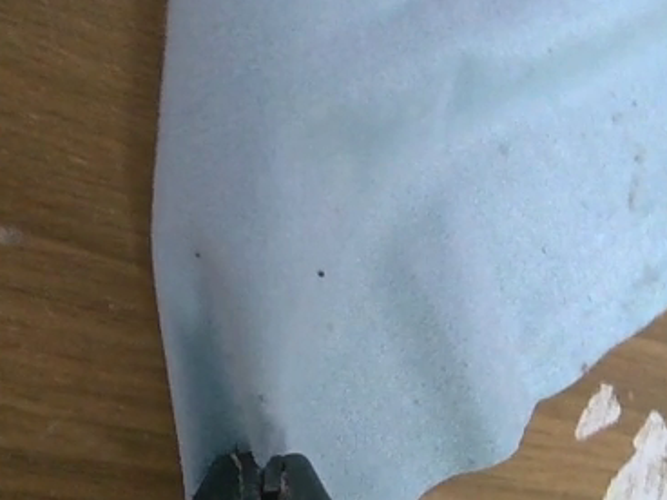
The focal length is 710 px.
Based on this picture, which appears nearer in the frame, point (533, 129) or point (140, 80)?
point (140, 80)

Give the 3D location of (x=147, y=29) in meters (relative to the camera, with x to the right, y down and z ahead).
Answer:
(-0.023, -0.027, 0.084)

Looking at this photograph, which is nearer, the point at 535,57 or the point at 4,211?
the point at 4,211

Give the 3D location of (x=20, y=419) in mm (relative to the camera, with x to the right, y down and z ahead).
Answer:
(-38, 20, 82)

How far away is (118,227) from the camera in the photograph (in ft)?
0.280

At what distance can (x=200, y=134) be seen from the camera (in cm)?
8.7

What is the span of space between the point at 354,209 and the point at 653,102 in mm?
61

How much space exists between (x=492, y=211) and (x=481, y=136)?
1.1 cm

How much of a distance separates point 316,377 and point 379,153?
1.26 inches

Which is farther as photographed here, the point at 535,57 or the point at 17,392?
the point at 535,57

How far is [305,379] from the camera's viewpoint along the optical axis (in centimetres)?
9.8

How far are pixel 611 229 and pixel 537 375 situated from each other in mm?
28

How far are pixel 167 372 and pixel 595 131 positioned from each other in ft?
0.255

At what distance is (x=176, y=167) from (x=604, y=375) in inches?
3.37

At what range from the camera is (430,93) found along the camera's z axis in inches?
3.92

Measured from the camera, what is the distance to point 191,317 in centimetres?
8.9

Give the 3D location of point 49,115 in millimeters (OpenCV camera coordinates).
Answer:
(-33, -16, 80)

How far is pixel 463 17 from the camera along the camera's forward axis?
101 millimetres

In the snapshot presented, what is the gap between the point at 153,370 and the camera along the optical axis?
0.295 ft

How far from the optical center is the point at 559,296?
0.393 feet

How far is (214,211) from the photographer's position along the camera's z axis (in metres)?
0.088
